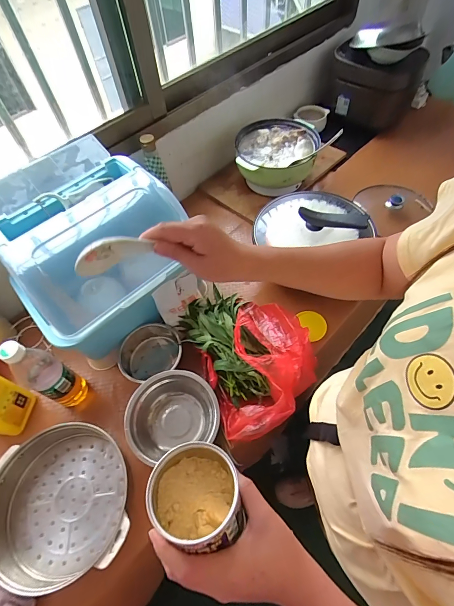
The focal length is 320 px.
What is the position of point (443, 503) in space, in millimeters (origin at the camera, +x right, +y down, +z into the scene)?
(134, 124, 200)

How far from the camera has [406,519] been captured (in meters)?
0.219

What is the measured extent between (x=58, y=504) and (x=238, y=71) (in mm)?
1087

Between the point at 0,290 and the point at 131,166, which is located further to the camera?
the point at 0,290

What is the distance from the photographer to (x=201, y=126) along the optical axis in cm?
87.3

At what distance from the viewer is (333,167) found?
1024mm

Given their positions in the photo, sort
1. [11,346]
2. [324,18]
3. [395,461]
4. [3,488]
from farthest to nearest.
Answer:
1. [324,18]
2. [3,488]
3. [11,346]
4. [395,461]

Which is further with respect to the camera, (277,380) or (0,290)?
(0,290)

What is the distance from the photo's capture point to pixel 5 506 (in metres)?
0.581

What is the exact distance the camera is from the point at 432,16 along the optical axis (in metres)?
1.162

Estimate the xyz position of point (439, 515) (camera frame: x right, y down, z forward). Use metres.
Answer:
(0.131, 0.130, 0.199)

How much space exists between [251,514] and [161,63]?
2.916 ft

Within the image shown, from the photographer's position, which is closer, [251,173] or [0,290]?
[0,290]

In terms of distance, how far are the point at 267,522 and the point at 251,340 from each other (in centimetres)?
37.8

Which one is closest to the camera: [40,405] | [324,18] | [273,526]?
[273,526]

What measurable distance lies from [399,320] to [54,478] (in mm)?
656

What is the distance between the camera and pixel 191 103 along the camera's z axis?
82.5 centimetres

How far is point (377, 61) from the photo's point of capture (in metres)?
0.942

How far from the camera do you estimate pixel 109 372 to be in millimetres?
715

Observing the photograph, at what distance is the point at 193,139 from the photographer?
34.50 inches

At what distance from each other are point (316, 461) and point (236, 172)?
2.818 feet

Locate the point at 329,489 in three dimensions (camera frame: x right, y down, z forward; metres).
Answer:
(0.124, 0.225, 0.392)

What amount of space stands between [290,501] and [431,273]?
1.158 meters
